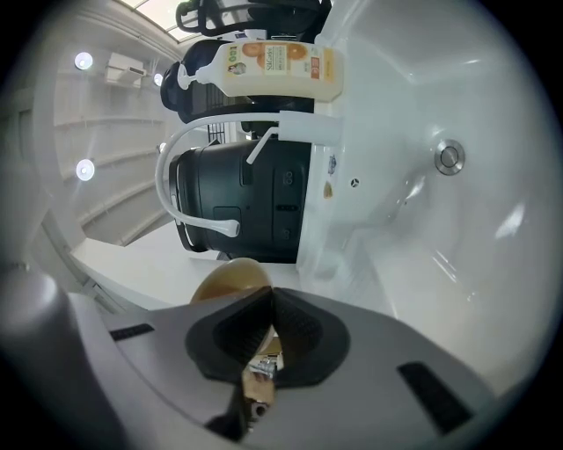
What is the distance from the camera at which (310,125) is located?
0.20m

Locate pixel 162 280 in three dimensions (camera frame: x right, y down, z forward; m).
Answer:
(-0.473, 0.233, 0.430)

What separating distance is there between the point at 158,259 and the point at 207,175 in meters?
0.48

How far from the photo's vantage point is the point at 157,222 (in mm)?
3905

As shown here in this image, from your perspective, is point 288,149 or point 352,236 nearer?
point 352,236

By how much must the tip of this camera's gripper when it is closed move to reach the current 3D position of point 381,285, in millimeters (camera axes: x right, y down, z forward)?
(169, 40, 57)

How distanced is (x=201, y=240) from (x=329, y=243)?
576 mm

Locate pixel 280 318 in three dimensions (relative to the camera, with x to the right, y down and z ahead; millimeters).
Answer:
(3, 75, 94)

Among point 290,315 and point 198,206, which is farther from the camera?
point 198,206

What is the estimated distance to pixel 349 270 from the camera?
26.5 centimetres

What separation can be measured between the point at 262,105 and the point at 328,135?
465 mm

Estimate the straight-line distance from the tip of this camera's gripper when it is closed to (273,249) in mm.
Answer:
509

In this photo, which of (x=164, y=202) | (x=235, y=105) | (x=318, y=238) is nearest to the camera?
(x=164, y=202)

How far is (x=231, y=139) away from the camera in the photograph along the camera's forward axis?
3.97 metres

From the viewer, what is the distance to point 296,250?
60.8 centimetres

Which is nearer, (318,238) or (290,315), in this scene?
(290,315)

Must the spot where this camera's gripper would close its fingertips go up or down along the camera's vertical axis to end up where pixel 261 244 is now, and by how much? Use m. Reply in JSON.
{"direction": "down", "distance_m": 0.037}

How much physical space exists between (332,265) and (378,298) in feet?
0.56

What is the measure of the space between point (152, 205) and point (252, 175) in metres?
5.51

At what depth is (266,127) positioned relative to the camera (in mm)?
1326

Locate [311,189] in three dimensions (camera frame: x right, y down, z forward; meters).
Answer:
(0.093, -0.093, 0.333)

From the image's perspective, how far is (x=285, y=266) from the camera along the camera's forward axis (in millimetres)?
548

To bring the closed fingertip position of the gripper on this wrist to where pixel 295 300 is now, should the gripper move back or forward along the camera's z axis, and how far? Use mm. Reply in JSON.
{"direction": "back", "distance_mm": 22}

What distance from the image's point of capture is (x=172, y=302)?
36.1cm

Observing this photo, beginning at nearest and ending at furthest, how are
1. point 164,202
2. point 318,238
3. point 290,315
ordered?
point 290,315 → point 164,202 → point 318,238

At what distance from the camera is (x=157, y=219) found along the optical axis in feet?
12.77

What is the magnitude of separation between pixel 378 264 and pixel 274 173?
42.9 centimetres
